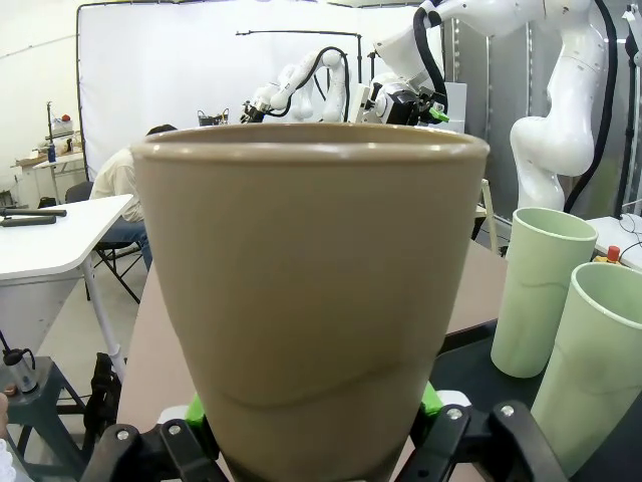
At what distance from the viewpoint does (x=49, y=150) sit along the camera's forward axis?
2.404 meters

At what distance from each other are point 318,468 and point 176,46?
10.586 ft

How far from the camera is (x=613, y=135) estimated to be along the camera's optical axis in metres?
2.109

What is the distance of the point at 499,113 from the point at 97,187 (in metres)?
3.677

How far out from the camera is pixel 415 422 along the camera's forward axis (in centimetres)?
10.4

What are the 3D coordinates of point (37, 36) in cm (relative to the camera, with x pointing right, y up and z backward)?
(-365.4, 269.2, -308.4)

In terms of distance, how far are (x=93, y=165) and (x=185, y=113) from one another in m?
0.869

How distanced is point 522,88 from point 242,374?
3.825 meters

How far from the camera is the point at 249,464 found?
0.282 feet

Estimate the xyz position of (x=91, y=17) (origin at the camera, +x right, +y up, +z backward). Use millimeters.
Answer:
(-1863, 1856, -2131)

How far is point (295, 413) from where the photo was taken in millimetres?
71

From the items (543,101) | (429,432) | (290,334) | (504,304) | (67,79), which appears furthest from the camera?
(67,79)

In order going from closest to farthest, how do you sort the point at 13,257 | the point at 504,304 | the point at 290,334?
the point at 290,334 < the point at 504,304 < the point at 13,257

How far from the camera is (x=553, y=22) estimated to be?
559mm

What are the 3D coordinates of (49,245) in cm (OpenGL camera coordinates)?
(-64.6, -0.3, -70.3)

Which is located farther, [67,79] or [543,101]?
[67,79]

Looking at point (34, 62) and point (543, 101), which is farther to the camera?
point (34, 62)

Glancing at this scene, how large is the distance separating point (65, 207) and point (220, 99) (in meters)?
2.130

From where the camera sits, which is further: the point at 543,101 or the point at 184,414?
the point at 543,101

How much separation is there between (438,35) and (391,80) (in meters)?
3.054

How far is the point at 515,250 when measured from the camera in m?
0.292

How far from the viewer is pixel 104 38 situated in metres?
2.252

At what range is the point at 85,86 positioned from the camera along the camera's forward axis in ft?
7.544
